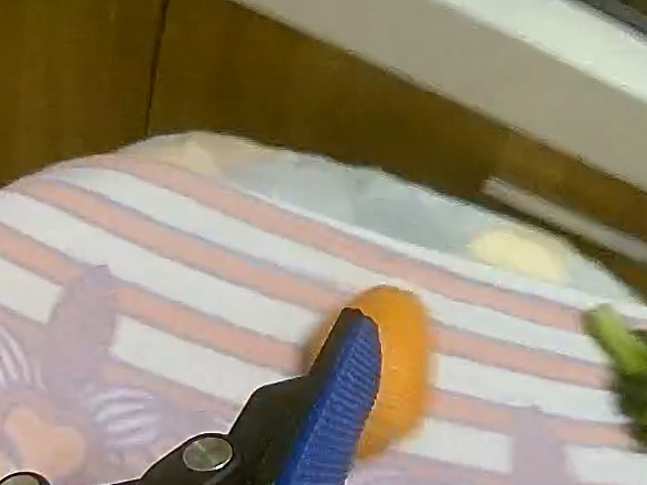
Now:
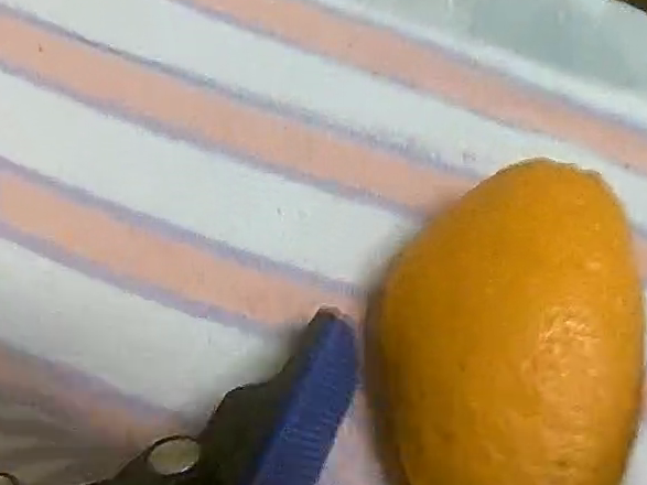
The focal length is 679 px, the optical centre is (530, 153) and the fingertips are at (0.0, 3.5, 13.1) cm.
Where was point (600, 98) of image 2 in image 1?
[428, 256]
